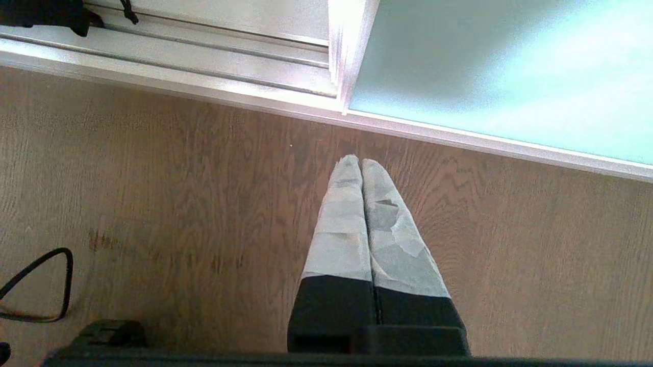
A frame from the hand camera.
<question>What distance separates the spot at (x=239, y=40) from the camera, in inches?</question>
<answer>18.1 in from the camera.</answer>
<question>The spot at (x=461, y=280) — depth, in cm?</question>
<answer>The depth is 54.2 cm.</answer>
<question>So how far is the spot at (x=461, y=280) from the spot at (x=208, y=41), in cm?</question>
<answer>Best guess: 53.9 cm.</answer>
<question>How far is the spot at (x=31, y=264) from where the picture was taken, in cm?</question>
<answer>The spot at (x=31, y=264) sits about 53.4 cm away.</answer>
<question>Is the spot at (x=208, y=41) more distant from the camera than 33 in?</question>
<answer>no</answer>
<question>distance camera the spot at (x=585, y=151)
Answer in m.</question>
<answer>The depth is 0.442 m.</answer>
